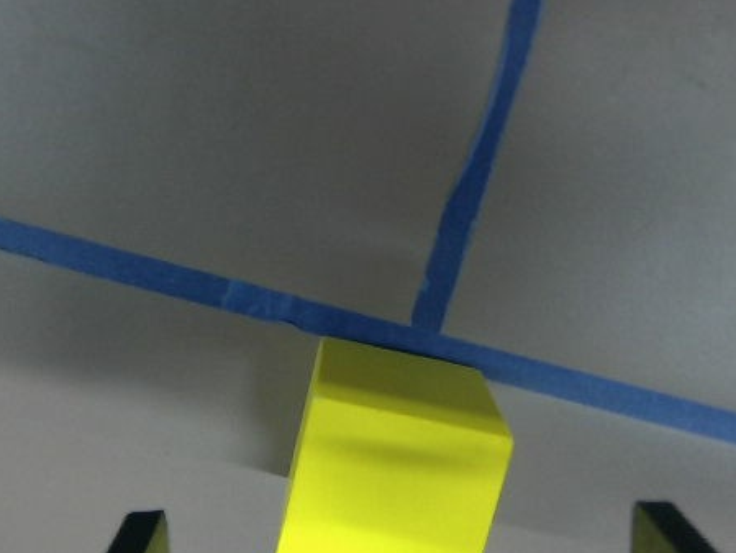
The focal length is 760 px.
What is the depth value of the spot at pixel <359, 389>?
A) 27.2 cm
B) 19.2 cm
B)
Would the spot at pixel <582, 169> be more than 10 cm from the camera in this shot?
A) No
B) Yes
B)
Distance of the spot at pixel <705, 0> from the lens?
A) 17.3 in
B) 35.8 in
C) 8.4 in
C)
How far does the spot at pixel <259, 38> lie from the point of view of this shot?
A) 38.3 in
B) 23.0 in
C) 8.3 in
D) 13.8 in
C)
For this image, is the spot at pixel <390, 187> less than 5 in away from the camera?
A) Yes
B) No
B)
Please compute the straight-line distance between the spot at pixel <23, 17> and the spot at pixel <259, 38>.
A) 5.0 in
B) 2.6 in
B)
